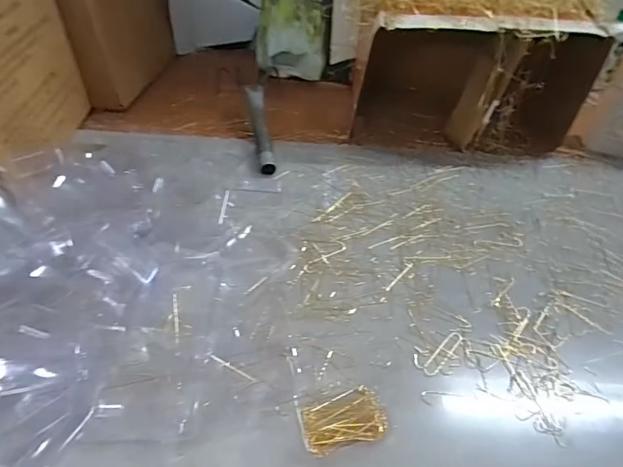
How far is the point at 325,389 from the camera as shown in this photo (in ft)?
1.26

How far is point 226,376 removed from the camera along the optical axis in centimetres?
39.4

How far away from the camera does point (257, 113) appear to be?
693 millimetres

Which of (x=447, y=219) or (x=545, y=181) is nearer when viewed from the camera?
(x=447, y=219)

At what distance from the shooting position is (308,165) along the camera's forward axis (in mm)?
650

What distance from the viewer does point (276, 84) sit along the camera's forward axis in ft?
2.91

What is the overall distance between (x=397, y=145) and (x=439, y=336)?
0.38m

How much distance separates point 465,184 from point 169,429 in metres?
0.51

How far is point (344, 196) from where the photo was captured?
0.61 m

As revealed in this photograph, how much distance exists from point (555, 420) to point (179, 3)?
39.22 inches

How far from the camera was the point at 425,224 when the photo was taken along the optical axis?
570 mm

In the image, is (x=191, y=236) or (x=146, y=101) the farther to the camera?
(x=146, y=101)

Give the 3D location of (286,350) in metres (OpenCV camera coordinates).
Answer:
(-0.024, 0.116, 0.413)

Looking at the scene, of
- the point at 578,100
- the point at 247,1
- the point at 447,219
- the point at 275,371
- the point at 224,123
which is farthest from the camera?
the point at 247,1

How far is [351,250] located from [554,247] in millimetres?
272

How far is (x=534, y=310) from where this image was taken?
46.5 cm

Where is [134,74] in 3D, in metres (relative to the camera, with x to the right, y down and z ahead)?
(-0.318, -0.285, 0.801)

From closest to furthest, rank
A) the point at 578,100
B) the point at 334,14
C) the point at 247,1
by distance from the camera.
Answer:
the point at 578,100
the point at 334,14
the point at 247,1

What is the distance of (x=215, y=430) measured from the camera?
360 millimetres

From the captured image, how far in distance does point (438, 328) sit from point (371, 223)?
0.18 meters

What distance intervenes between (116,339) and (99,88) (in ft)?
1.68

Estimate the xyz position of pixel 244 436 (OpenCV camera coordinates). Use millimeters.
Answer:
(-57, 174, 356)

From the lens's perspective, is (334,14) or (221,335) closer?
(221,335)
